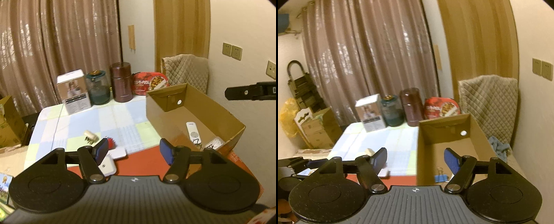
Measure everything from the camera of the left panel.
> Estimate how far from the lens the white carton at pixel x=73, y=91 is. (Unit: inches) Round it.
22 in
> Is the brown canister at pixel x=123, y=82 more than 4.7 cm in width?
yep
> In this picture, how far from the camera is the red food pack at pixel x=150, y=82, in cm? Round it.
69 cm
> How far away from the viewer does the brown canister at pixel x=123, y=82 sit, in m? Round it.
0.62 m
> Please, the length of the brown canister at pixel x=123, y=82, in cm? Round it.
21 cm
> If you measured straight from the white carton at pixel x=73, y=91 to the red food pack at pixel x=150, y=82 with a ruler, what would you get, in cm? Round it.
40 cm
